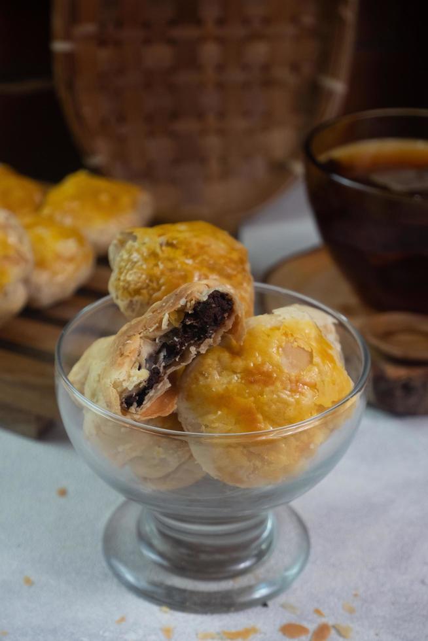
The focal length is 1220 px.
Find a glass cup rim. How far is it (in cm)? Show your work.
Position in the image: (217, 434)
Opposite edges: (63, 382), (369, 371)
Size in the image = √((369 − 63)² + (382 − 371)²) = 306 px
Actual size ≈ 10.1 cm
Depth = focal length × actual size ÷ size in the image = 1220 × 10.1 ÷ 306 = 40.3 cm
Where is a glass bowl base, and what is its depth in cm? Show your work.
Position in the image: (203, 583)
Opposite edges: (107, 560), (305, 564)
Size in the image = √((305 − 107)² + (564 − 560)²) = 198 px
Actual size ≈ 7.1 cm
Depth = focal length × actual size ÷ size in the image = 1220 × 7.1 ÷ 198 = 43.7 cm
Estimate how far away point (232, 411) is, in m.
0.389
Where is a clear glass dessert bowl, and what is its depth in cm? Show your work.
Position in the image: (192, 504)
Opposite edges: (63, 423), (304, 525)
Size in the image = √((304 − 63)² + (525 − 423)²) = 262 px
Actual size ≈ 8.9 cm
Depth = focal length × actual size ÷ size in the image = 1220 × 8.9 ÷ 262 = 41.4 cm
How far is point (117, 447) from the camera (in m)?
0.398
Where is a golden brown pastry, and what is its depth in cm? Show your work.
Position in the image: (262, 398)
Opposite edges: (206, 471), (317, 326)
Size in the image = √((317 − 206)² + (471 − 326)²) = 183 px
Actual size ≈ 5.9 cm
Depth = focal length × actual size ÷ size in the image = 1220 × 5.9 ÷ 183 = 39.3 cm
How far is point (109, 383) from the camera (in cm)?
38.5
